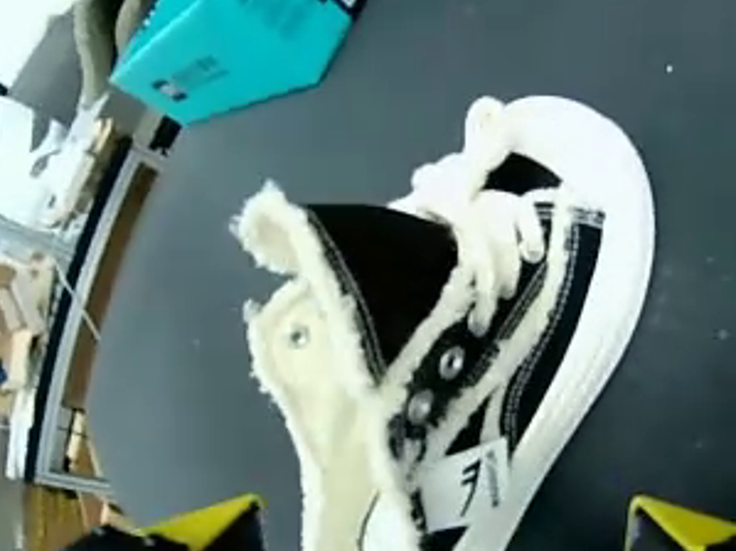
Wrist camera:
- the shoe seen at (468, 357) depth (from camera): 17 cm
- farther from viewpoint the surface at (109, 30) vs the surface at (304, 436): the surface at (109, 30)
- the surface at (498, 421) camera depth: 18 cm
